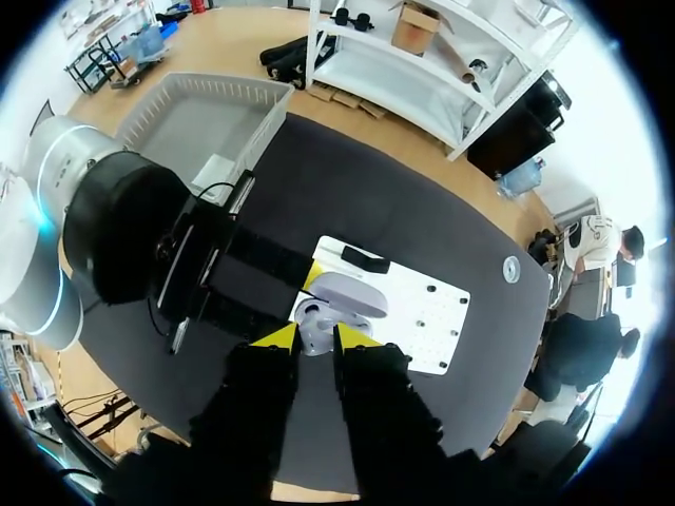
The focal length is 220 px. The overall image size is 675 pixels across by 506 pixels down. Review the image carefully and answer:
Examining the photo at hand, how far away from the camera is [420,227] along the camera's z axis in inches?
14.32

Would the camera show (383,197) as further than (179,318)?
Yes

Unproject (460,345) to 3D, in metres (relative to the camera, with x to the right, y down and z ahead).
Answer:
(0.254, 0.186, 0.330)

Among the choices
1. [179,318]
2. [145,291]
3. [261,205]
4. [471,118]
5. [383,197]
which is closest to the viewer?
[145,291]

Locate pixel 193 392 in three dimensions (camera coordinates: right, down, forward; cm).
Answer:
(-21.5, 24.1, 26.0)

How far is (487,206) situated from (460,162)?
0.372 metres

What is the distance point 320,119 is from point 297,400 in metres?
1.422

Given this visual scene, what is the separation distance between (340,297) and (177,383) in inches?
13.76

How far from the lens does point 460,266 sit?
360 mm

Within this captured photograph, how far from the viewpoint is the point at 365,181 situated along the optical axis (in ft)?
1.207

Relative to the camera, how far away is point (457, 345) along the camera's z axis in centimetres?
33.0

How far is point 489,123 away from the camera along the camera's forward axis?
0.863 meters

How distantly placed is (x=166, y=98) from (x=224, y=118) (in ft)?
0.603

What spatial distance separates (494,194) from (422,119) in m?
0.796

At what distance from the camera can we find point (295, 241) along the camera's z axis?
1.093 ft

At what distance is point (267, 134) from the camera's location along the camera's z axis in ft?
1.045

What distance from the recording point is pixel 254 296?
309 millimetres

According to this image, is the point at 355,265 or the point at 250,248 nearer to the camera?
the point at 250,248

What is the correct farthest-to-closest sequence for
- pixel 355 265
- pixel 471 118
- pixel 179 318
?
pixel 471 118 > pixel 355 265 > pixel 179 318

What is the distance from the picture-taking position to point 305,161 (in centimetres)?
36.2

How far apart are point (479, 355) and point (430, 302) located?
0.617 feet

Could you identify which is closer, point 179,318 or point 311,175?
point 179,318

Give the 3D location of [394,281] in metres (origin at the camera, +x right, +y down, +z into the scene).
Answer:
(0.109, 0.056, 0.332)
